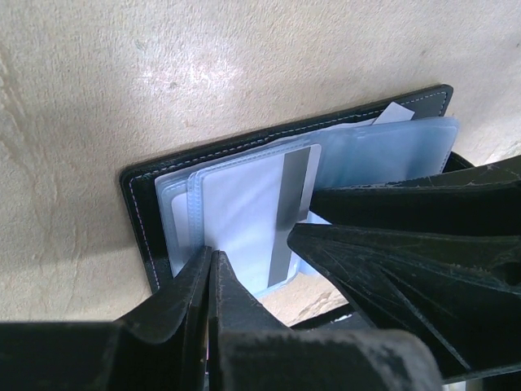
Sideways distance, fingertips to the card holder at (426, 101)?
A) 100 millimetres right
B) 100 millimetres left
A
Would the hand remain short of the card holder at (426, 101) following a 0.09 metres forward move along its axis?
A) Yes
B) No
B
